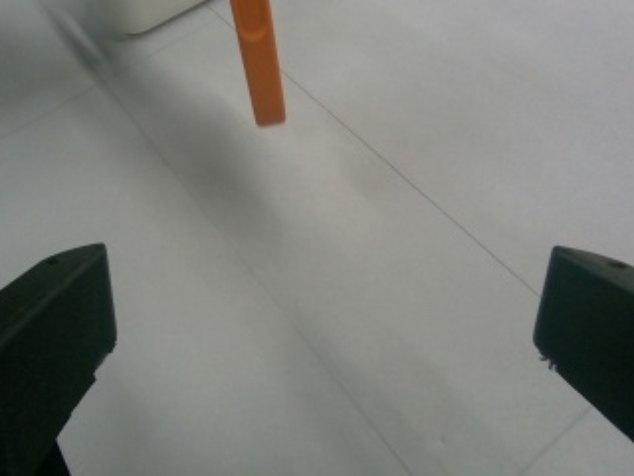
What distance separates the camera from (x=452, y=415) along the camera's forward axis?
0.17 meters

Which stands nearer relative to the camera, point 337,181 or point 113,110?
point 337,181

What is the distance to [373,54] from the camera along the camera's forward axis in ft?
0.89

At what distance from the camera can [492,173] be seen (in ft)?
0.74

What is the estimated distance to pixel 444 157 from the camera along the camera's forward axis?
0.23 metres

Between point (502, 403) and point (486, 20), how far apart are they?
230 millimetres

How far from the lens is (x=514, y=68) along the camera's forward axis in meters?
0.26

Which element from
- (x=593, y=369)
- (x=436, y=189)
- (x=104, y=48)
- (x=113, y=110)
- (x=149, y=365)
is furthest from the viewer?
(x=104, y=48)

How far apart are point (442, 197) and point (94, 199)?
0.611ft

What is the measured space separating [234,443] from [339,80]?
20.5 cm

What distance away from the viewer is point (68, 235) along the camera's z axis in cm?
21.9

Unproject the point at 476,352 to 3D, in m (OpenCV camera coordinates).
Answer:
(0.066, 0.048, 0.185)

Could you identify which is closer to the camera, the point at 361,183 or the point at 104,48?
the point at 361,183

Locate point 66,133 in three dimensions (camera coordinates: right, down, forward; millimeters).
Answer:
(-154, -64, 252)

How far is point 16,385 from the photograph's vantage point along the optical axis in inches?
2.25

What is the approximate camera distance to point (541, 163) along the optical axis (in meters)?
0.23

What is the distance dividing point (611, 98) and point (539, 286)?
0.411 feet

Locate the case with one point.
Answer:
(256, 60)
